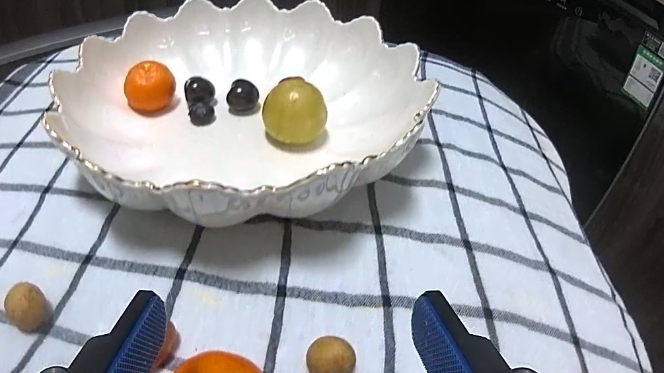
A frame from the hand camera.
Q1. From the camera, how far is the yellow-green fruit in m? A rough figure will do. Number only.
A1. 0.28

Q2. I'd like to know the width of the yellow-green fruit. Measure in m. A rough figure will do. Number only.
A2. 0.05

Q3. distance from camera to the bowl in m? A rough figure will do. Number only.
A3. 0.19

